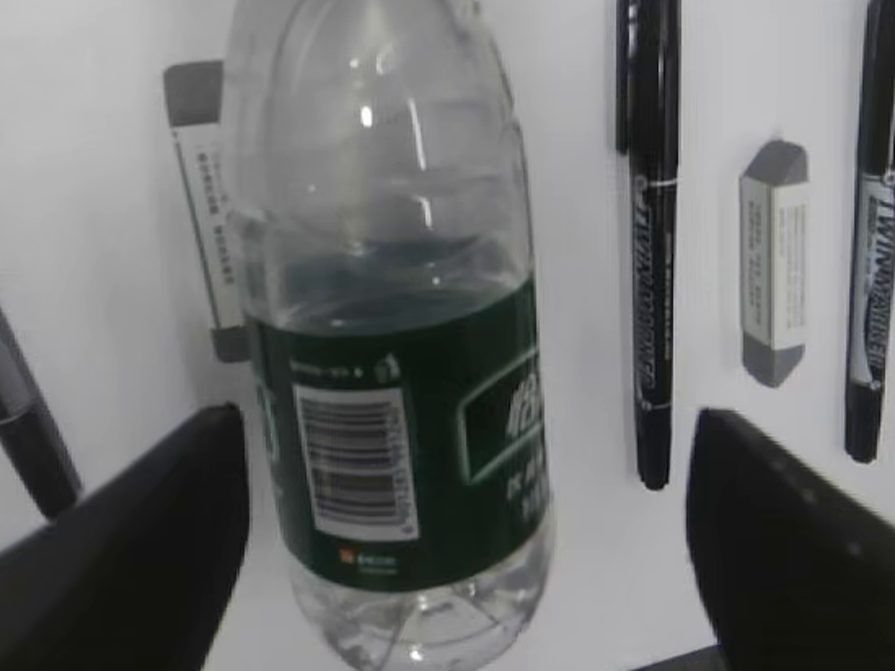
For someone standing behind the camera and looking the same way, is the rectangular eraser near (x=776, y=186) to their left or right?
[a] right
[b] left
a
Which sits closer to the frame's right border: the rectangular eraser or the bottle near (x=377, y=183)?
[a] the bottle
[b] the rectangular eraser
b
